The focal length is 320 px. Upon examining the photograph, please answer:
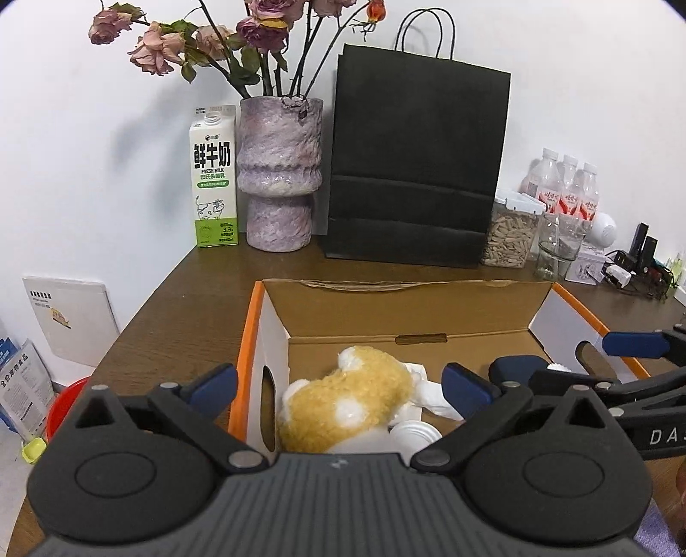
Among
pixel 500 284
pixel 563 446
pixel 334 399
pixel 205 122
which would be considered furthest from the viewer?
pixel 205 122

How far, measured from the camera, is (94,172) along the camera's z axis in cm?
52.3

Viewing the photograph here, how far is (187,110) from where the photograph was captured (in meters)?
0.479

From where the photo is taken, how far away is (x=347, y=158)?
0.428m

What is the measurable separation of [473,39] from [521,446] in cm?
62.3

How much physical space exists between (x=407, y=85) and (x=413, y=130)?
0.225 ft

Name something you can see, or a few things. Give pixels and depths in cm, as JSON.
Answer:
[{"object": "plush toy", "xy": [347, 399], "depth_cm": 18.3}, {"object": "open box", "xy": [429, 309], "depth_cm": 31.3}]

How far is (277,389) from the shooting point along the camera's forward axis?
22.1 cm

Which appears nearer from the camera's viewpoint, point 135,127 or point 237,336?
point 237,336

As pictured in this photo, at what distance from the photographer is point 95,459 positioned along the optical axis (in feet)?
0.149

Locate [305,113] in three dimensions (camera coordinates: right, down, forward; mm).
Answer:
(-48, -234, 386)

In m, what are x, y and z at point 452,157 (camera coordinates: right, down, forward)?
(0.163, -0.189, 0.421)

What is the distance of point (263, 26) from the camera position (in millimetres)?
259

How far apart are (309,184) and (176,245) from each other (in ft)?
1.151

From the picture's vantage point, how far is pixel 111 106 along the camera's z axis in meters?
0.456

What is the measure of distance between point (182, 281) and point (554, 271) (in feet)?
1.968

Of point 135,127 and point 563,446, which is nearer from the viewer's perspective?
point 563,446

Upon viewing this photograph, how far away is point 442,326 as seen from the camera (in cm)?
32.7
